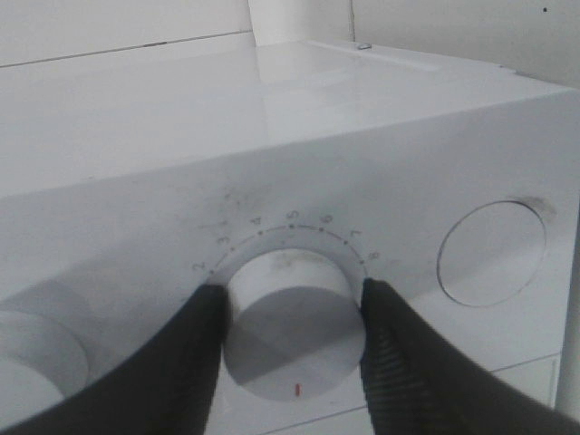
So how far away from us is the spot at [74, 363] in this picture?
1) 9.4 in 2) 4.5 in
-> 2)
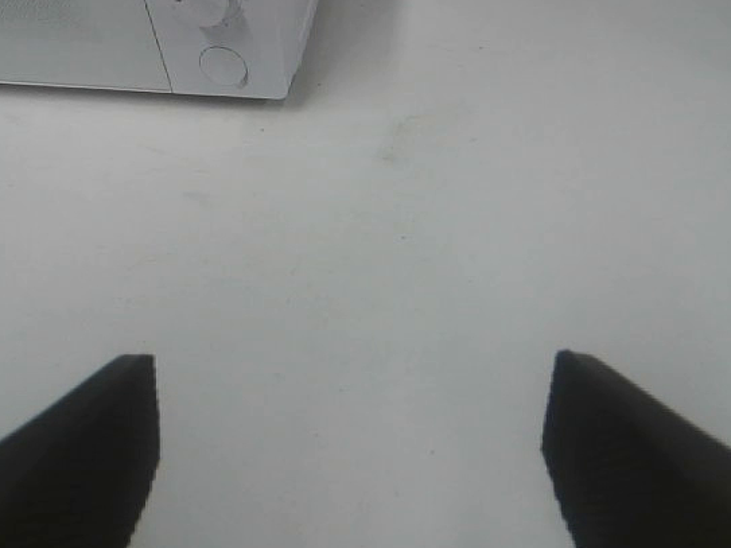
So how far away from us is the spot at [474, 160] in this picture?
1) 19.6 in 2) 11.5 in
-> 1)
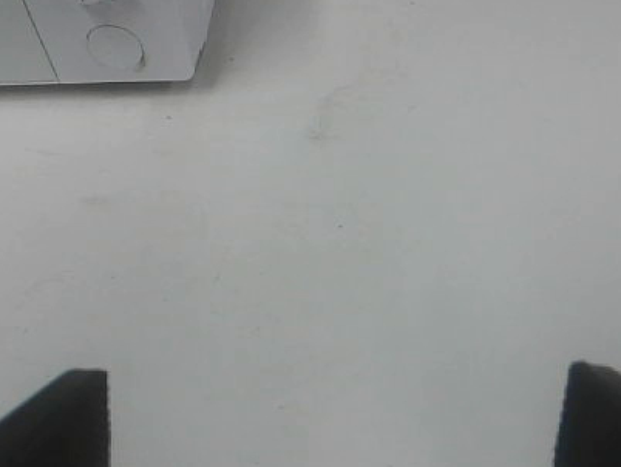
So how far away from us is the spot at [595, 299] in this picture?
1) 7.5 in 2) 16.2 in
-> 2)
